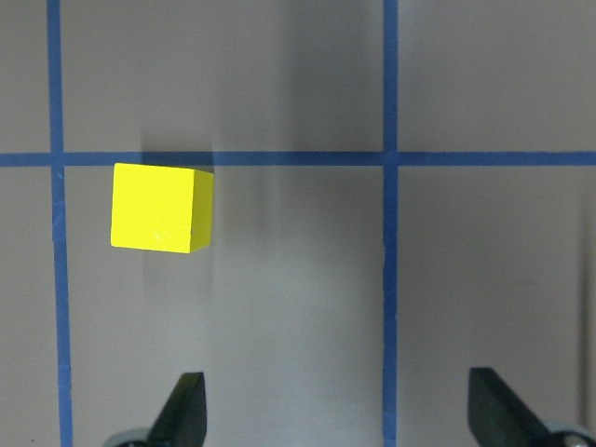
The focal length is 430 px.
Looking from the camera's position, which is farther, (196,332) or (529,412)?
(196,332)

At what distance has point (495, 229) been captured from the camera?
0.993 ft

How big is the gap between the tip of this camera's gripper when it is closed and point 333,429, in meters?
0.179

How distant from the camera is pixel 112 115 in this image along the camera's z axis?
0.312 m

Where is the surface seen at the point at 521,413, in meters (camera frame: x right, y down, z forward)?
(0.059, 0.050, 0.114)

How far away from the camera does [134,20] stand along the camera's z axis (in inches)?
12.12

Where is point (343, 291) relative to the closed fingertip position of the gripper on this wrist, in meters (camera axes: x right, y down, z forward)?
(0.018, -0.010, 0.149)

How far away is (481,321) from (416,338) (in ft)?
0.155

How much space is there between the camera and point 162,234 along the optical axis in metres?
0.262

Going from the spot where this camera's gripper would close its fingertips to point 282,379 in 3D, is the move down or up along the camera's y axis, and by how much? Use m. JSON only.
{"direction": "down", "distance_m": 0.055}

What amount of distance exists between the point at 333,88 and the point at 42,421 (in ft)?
1.078

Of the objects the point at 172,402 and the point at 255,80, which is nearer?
the point at 172,402

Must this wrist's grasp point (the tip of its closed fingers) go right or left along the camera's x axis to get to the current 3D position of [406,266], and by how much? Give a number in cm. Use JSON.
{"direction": "right", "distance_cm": 6.3}

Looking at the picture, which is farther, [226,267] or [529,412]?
[226,267]

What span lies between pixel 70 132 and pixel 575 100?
35.8 centimetres

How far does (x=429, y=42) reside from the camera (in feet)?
0.981

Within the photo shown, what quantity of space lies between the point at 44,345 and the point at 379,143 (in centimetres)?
28.8

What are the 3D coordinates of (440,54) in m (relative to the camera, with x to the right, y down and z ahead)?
(0.097, -0.118, 0.299)

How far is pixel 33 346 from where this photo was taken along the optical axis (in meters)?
0.322

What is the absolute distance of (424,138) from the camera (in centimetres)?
30.2

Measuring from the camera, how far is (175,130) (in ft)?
1.017

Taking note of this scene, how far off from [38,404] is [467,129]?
0.374m

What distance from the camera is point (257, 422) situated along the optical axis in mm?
316

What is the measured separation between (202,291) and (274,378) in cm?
8.2

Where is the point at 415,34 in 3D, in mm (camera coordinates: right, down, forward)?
(80, -132, 299)
